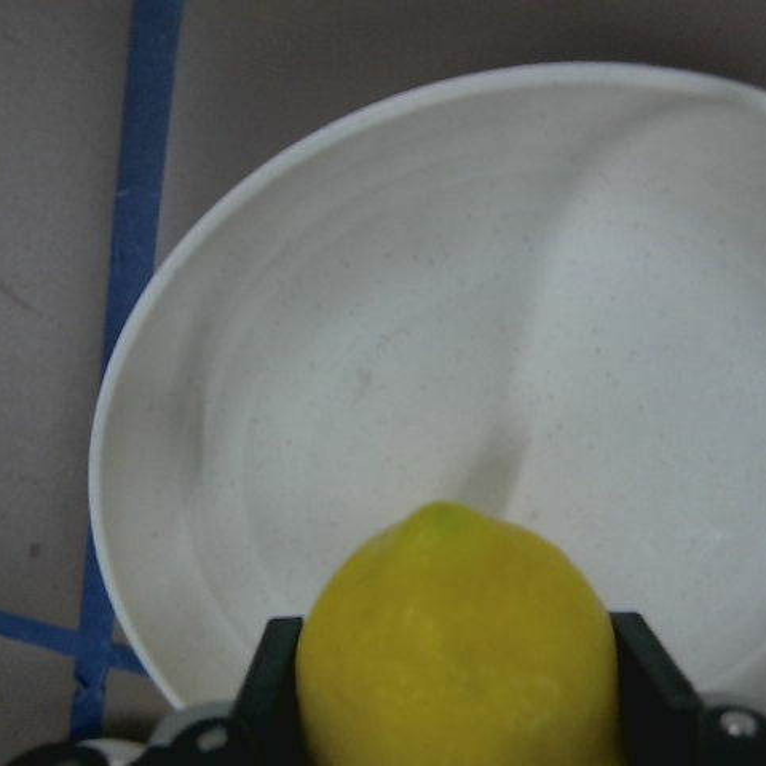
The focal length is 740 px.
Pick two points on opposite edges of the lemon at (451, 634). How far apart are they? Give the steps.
True size ≈ 5.4 cm
Edge pixels: (302, 634), (612, 634)
Size in the image = 612 - 302 = 310 px
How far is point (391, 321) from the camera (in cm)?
16.4
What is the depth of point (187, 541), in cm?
18.3
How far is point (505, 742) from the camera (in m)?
0.106
